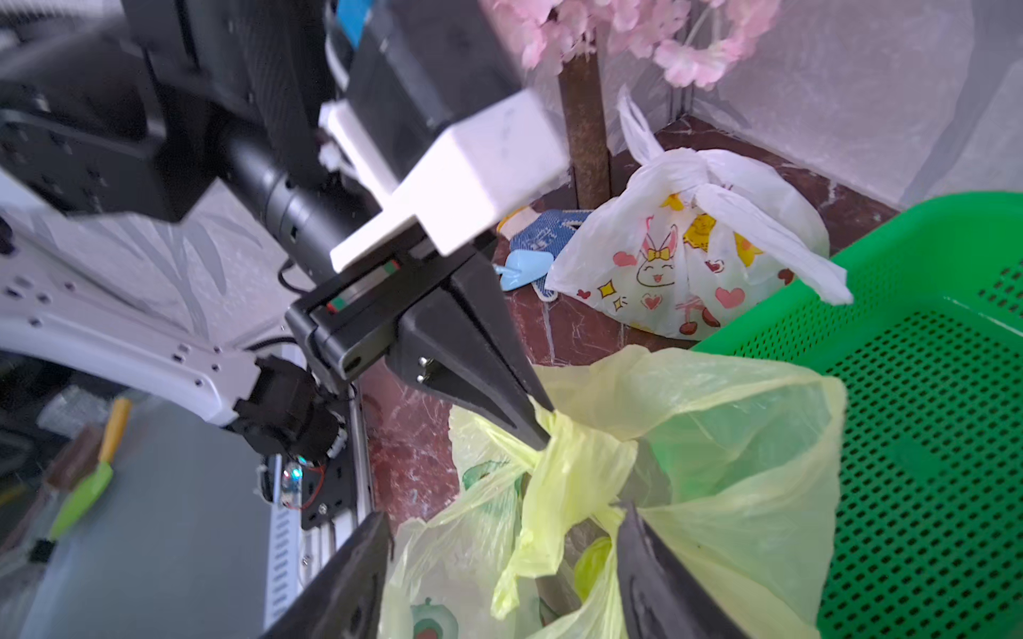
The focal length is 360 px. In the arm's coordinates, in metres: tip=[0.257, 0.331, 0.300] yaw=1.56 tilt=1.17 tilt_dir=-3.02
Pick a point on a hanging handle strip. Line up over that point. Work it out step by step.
Hanging handle strip: at (547, 531)
Spot straight below the gripper: (549, 563)
Gap right in the image ≈ 0.002 m
Gap up in the image ≈ 0.009 m
Image right, in the arm's axes = (cos(yaw), sin(yaw)) = (cos(1.56), sin(1.56)) = (0.011, 1.000)
Image up, in the arm's axes = (-sin(yaw), cos(yaw)) = (-1.000, 0.011)
Move = gap right × image right + gap up × image up = 0.002 × (0.011, 1.000) + 0.009 × (-1.000, 0.011) = (-0.009, 0.002) m
Target = tip + move = (0.257, 0.331) + (-0.009, 0.002) = (0.248, 0.333) m
Length of the move = √((-0.009)² + 0.002²) = 0.009 m
Lined up to begin with (within 0.02 m)? 0.009 < 0.02, so yes
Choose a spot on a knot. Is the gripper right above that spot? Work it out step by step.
Knot: at (692, 176)
Spot straight below the gripper: (549, 563)
Gap right in the image ≈ 0.153 m
Gap up in the image ≈ 0.301 m
Image right, in the arm's axes = (cos(yaw), sin(yaw)) = (cos(1.56), sin(1.56)) = (0.011, 1.000)
Image up, in the arm's axes = (-sin(yaw), cos(yaw)) = (-1.000, 0.011)
Move = gap right × image right + gap up × image up = 0.153 × (0.011, 1.000) + 0.301 × (-1.000, 0.011) = (-0.299, 0.156) m
Target = tip + move = (0.257, 0.331) + (-0.299, 0.156) = (-0.042, 0.487) m
Length of the move = √((-0.299)² + 0.156²) = 0.337 m
Lined up (within 0.02 m)? 0.337 ≥ 0.02, so no
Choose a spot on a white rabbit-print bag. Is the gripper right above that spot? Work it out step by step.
White rabbit-print bag: at (687, 261)
Spot straight below the gripper: (549, 563)
Gap right in the image ≈ 0.142 m
Gap up in the image ≈ 0.266 m
Image right, in the arm's axes = (cos(yaw), sin(yaw)) = (cos(1.56), sin(1.56)) = (0.011, 1.000)
Image up, in the arm's axes = (-sin(yaw), cos(yaw)) = (-1.000, 0.011)
Move = gap right × image right + gap up × image up = 0.142 × (0.011, 1.000) + 0.266 × (-1.000, 0.011) = (-0.264, 0.145) m
Target = tip + move = (0.257, 0.331) + (-0.264, 0.145) = (-0.007, 0.476) m
Length of the move = √((-0.264)² + 0.145²) = 0.301 m
Lined up (within 0.02 m)? 0.301 ≥ 0.02, so no
